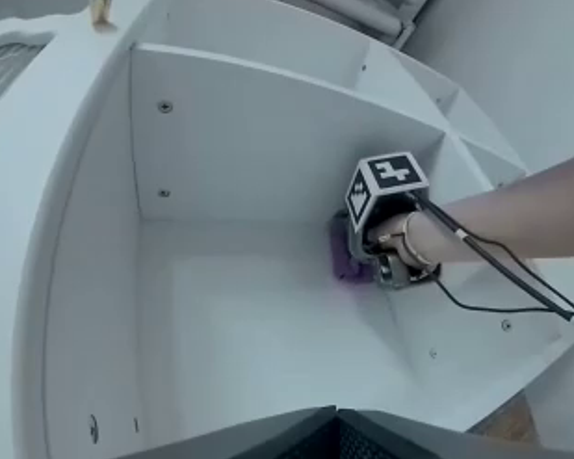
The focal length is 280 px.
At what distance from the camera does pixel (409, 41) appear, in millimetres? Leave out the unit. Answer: 1199
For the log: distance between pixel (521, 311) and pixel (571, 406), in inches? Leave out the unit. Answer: 15.4
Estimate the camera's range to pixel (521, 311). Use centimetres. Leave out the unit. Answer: 24.4
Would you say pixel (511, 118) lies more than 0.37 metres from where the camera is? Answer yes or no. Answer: Yes
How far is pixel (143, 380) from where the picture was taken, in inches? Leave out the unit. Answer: 11.2
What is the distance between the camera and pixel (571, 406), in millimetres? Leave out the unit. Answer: 314
